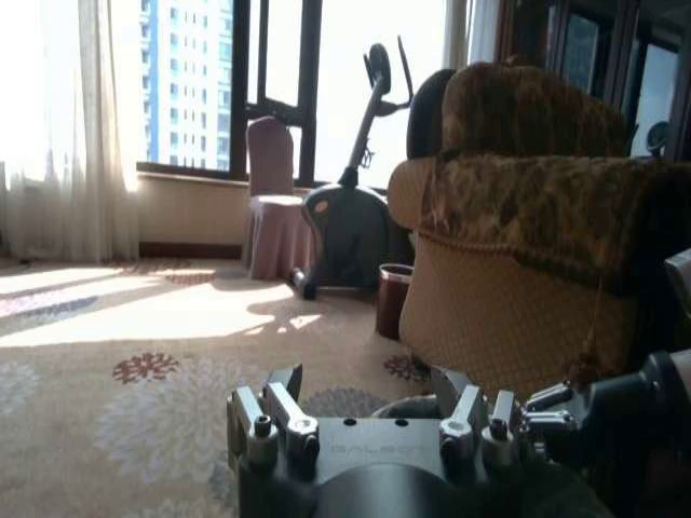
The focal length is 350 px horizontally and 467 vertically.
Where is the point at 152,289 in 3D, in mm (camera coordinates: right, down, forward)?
(-1152, 116, 2023)

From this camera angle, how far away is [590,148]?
1487 mm

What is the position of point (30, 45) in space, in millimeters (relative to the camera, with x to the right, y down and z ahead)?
(-2014, -1022, 2195)

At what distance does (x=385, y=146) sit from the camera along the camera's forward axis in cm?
335.9

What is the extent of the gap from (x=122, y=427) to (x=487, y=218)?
1.103m

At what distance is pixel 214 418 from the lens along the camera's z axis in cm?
107.4

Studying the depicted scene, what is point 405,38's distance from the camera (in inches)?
129.11

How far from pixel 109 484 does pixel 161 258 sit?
82.45 inches

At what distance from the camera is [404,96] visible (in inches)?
101.22

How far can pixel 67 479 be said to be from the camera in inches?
32.10

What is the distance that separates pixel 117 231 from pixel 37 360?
4.725 feet

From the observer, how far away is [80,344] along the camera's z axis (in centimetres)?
137.7

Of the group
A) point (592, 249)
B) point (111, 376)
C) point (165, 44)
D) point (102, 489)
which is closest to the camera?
point (592, 249)

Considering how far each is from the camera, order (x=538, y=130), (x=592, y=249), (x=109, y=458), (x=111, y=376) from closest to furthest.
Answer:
1. (x=592, y=249)
2. (x=109, y=458)
3. (x=111, y=376)
4. (x=538, y=130)

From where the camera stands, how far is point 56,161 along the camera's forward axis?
7.557ft

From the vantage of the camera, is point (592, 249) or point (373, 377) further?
point (373, 377)

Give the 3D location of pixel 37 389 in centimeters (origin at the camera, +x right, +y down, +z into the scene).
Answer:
(-99.3, 29.9, 110.1)

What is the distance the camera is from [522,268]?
1.023 meters

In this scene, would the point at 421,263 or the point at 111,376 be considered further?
the point at 421,263

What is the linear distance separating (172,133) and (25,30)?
89.2 centimetres

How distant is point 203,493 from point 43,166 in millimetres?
2392

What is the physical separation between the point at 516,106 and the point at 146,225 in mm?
2564

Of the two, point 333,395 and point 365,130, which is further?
point 365,130
